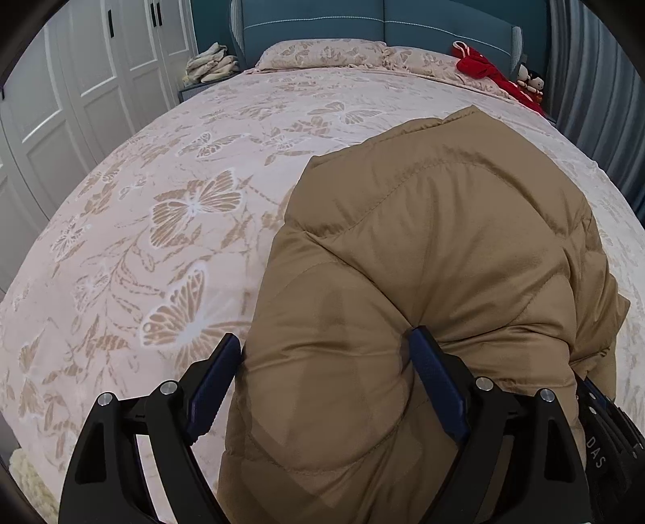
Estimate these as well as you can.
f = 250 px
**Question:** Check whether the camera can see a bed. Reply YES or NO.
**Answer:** YES.

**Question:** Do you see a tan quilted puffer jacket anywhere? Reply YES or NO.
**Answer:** YES.

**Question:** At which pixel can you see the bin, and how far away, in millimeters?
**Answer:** Bin not visible.

